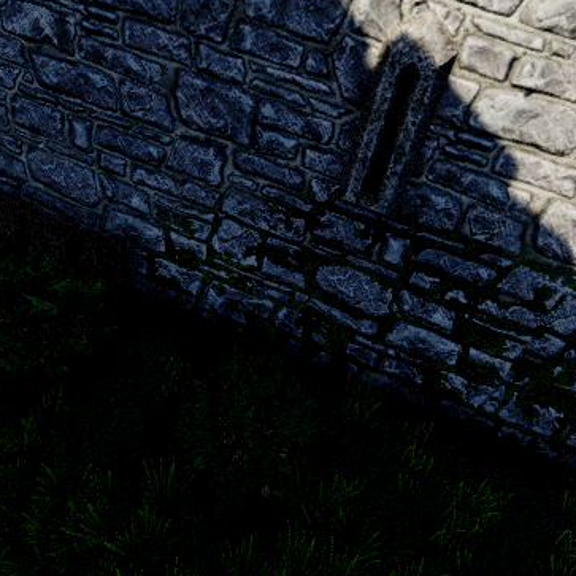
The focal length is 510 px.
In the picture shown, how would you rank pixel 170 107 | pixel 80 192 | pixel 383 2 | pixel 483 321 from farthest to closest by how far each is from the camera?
pixel 80 192, pixel 483 321, pixel 170 107, pixel 383 2

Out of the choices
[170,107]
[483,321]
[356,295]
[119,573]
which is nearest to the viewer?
[119,573]

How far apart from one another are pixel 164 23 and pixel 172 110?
1153mm

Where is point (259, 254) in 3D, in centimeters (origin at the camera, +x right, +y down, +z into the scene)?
(-43, -56, 792)

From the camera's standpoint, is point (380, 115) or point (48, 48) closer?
point (380, 115)

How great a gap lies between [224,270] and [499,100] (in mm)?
4901

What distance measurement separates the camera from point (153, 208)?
8.07m

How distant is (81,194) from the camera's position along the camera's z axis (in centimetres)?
841

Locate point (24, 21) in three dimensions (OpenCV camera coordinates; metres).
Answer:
(-3.61, -3.68, 6.74)

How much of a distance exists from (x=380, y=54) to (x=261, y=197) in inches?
105

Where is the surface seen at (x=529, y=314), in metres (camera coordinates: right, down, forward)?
(3.34, 0.34, 6.96)

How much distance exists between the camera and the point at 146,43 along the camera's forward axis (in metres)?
6.33

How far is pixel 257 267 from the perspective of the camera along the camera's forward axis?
8098 mm

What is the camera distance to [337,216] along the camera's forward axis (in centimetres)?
701

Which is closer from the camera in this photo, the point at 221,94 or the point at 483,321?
the point at 221,94

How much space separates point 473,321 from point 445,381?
1.37 m

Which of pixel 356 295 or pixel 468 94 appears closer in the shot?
pixel 468 94

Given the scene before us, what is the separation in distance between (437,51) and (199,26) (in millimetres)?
2925

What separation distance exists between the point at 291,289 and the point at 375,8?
14.3ft

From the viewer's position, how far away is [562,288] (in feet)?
21.4

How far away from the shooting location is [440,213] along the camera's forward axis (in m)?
6.44

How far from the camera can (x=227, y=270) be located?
8358 millimetres

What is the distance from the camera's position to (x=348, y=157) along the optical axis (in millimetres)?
6372
